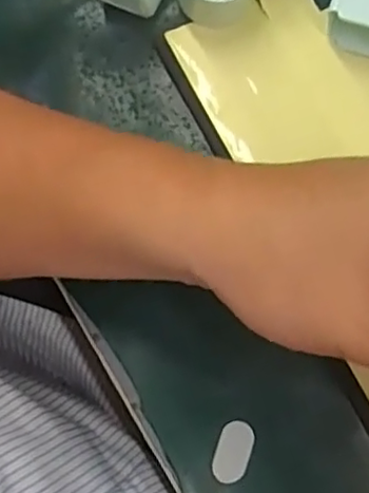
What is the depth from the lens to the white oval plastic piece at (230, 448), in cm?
28.9
